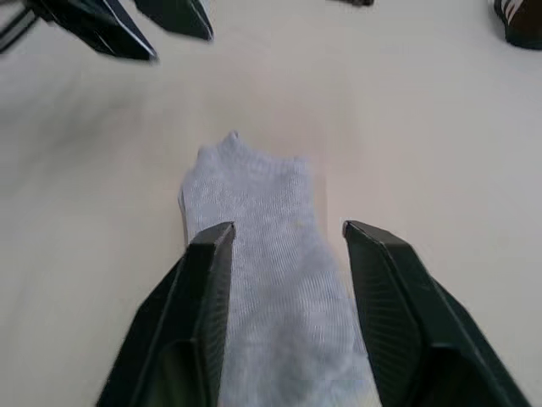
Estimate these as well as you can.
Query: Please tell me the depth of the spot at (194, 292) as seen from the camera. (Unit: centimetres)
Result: 6.5 centimetres from the camera.
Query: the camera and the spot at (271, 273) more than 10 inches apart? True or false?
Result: False.
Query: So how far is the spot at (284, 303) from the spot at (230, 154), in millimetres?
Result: Somewhere around 126 millimetres.
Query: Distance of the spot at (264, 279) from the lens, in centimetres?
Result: Depth: 17.7 centimetres.
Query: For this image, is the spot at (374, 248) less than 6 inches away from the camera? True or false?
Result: True.
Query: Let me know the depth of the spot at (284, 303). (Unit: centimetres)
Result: I'd say 16.4 centimetres.
